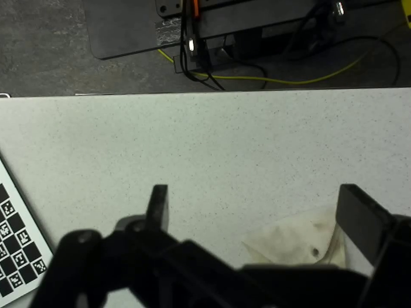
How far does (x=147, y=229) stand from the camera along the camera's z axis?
0.370 ft

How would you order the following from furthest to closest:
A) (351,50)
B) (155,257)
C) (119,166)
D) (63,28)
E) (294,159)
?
(63,28), (351,50), (119,166), (294,159), (155,257)

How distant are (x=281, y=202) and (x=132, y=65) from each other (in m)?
1.12

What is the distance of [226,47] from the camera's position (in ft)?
4.06

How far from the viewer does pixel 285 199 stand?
19.26 inches

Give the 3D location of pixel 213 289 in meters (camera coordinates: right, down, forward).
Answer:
(0.002, 0.034, 0.079)

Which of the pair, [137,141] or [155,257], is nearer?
[155,257]

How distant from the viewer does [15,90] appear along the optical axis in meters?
1.50

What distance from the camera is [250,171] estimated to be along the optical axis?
49.2 cm

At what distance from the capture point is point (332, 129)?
1.524ft

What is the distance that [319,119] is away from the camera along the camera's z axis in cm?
46.5

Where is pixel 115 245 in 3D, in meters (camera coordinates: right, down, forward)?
(-0.032, 0.033, 0.111)

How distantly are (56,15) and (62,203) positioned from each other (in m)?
1.23

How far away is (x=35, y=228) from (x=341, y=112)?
0.55m

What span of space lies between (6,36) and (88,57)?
0.44m

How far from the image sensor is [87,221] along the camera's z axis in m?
0.55

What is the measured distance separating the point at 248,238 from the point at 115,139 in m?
0.27

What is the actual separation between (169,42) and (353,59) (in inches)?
36.95

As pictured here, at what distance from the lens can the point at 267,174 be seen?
48.8 centimetres

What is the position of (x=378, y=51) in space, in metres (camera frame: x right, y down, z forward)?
(0.643, -0.384, 1.205)

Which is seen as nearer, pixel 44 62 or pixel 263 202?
pixel 263 202

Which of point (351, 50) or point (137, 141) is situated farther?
point (351, 50)

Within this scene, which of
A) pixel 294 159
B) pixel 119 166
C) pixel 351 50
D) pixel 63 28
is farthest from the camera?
pixel 63 28
